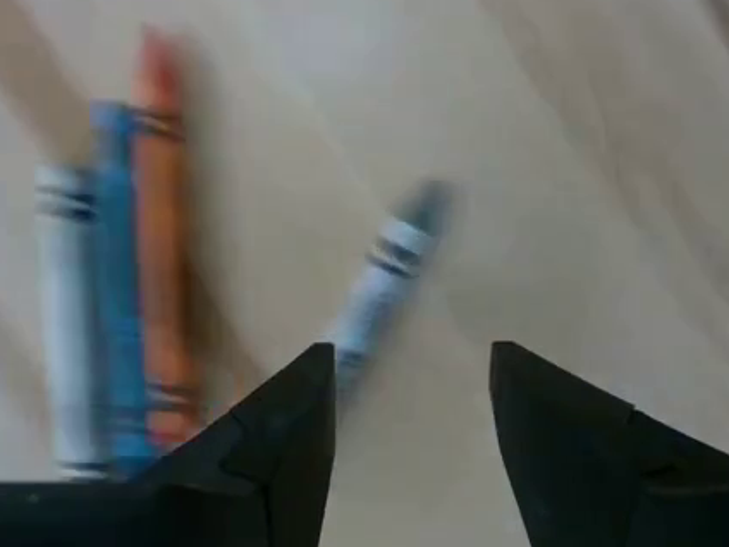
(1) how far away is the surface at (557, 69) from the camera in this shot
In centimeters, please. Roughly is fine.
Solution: 13 centimeters
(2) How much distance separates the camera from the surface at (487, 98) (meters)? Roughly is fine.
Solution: 0.13 meters
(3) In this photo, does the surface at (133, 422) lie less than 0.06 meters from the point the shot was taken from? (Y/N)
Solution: N
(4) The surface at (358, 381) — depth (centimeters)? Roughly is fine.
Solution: 14 centimeters
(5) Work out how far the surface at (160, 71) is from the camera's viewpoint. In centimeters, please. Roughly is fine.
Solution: 13 centimeters
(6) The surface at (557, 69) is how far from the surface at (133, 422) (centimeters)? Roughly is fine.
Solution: 13 centimeters
